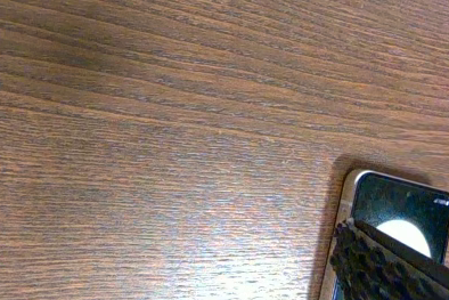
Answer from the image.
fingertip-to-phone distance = 14 centimeters
